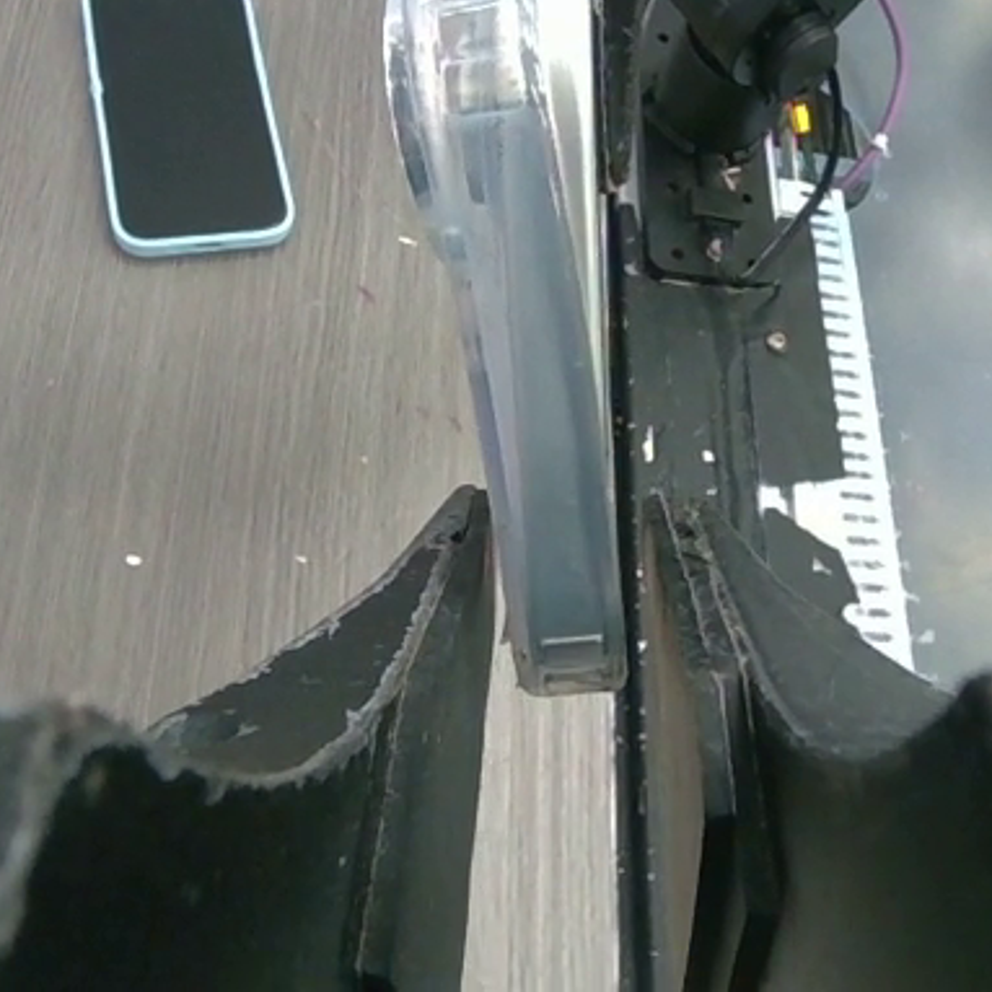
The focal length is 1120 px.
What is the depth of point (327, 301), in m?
0.50
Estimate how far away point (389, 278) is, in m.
0.51
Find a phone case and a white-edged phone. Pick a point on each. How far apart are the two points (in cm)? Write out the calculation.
Phone case: pixel (252, 239), depth ≈ 49.1 cm
White-edged phone: pixel (198, 187), depth ≈ 49.2 cm
Gap in the image plane ≈ 3.4 cm
Depth gap = 49.2 - 49.1 = 0.1 cm
Total distance = √(gap in the image plane² + depth gap²) = √(3.4² + 0.1²) = 3.4 cm
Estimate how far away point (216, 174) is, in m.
0.50
